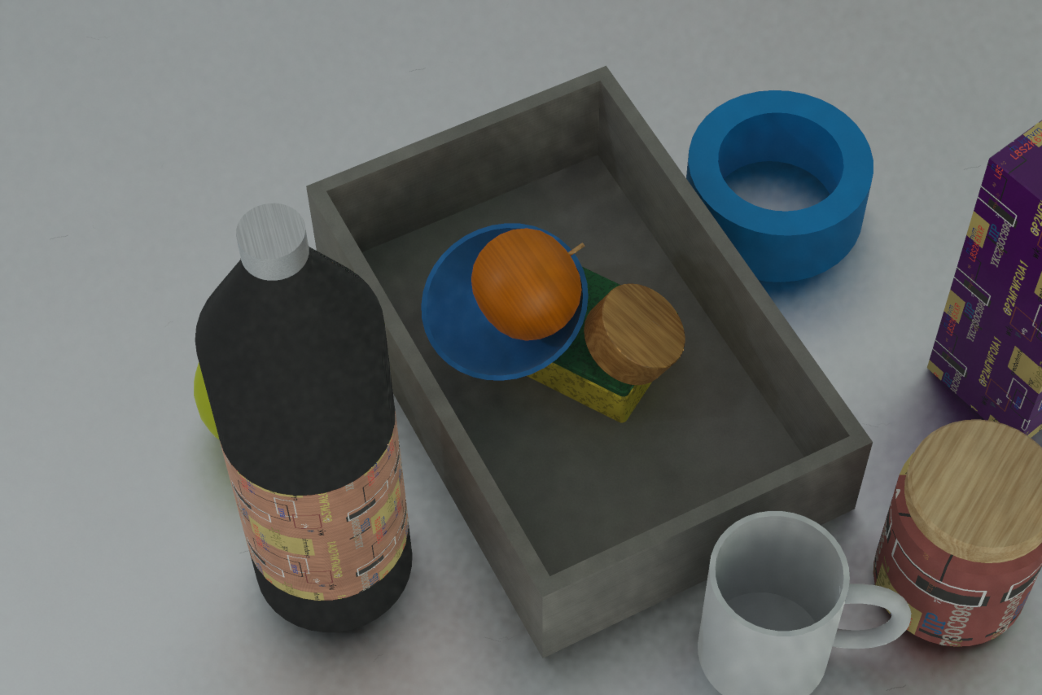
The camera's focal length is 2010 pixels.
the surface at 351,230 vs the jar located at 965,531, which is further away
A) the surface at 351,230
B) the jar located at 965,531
A

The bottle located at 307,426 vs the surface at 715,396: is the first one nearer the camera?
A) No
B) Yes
B

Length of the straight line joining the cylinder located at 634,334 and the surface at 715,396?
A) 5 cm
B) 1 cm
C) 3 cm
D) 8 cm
D

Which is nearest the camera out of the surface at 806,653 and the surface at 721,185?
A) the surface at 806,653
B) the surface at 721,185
A

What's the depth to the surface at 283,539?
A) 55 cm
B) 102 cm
B

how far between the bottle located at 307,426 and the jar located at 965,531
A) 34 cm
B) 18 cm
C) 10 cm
A

